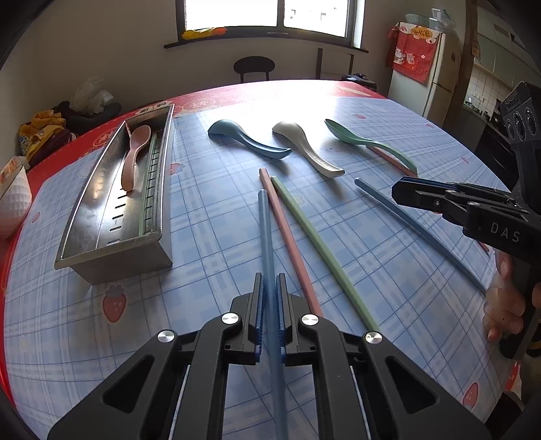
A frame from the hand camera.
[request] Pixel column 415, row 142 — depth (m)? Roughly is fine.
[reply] 0.30 metres
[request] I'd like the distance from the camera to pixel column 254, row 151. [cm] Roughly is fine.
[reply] 24 centimetres
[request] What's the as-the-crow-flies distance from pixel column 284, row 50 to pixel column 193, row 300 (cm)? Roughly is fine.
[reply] 151 centimetres
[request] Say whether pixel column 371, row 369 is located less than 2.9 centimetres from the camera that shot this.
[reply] Nope
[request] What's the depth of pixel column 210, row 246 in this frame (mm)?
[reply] 151 millimetres
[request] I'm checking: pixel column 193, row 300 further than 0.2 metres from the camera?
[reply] Nope
